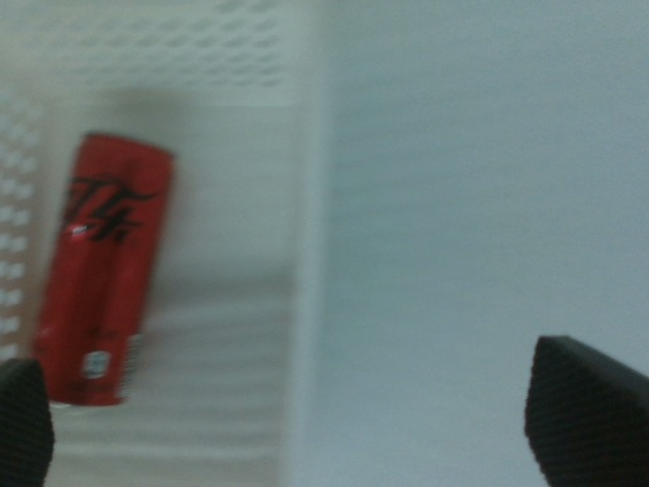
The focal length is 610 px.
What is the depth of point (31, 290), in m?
0.353
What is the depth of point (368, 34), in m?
0.381
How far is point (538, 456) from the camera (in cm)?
9.4
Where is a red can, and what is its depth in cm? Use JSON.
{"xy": [88, 337], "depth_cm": 30.1}
